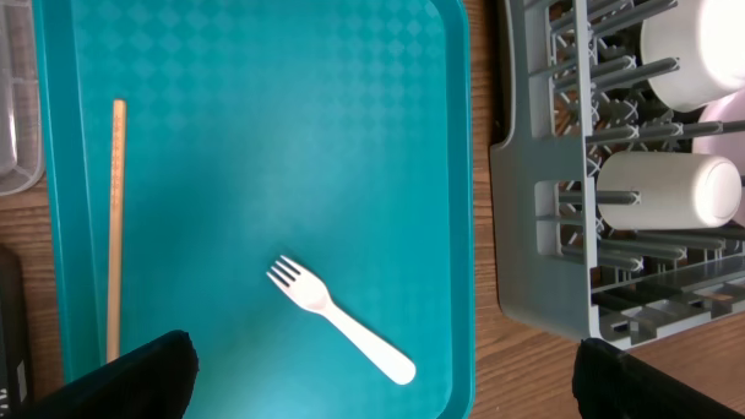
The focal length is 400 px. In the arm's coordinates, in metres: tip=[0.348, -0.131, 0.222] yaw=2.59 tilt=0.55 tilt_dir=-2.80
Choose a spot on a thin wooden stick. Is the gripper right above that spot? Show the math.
Thin wooden stick: pixel (119, 105)
Going straight down, the gripper lands at: (279, 245)
Error right in the picture ≈ -0.105 m
Error up in the picture ≈ 0.098 m
Picture right, in the arm's axes = (cos(yaw), sin(yaw)) = (cos(2.59), sin(2.59)) = (-0.852, 0.524)
Picture up, in the arm's axes = (-sin(yaw), cos(yaw)) = (-0.524, -0.852)
Move = error right × picture right + error up × picture up = -0.105 × (-0.852, 0.524) + 0.098 × (-0.524, -0.852) = (0.038, -0.139) m
Target = tip + move = (0.348, -0.131) + (0.038, -0.139) = (0.386, -0.270) m
Distance to move = √(0.038² + (-0.139)²) = 0.144 m
Lined up (within 0.02 m)? 0.144 ≥ 0.02, so no
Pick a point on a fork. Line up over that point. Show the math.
Fork: pixel (293, 278)
Going straight down, the gripper lands at: (279, 245)
Error right in the picture ≈ 0.011 m
Error up in the picture ≈ -0.026 m
Picture right, in the arm's axes = (cos(yaw), sin(yaw)) = (cos(2.59), sin(2.59)) = (-0.852, 0.524)
Picture up, in the arm's axes = (-sin(yaw), cos(yaw)) = (-0.524, -0.852)
Move = error right × picture right + error up × picture up = 0.011 × (-0.852, 0.524) + (-0.026) × (-0.524, -0.852) = (0.004, 0.028) m
Target = tip + move = (0.348, -0.131) + (0.004, 0.028) = (0.352, -0.103) m
Distance to move = √(0.004² + 0.028²) = 0.028 m
Already lined up (within 0.02 m)? 0.028 ≥ 0.02, so no
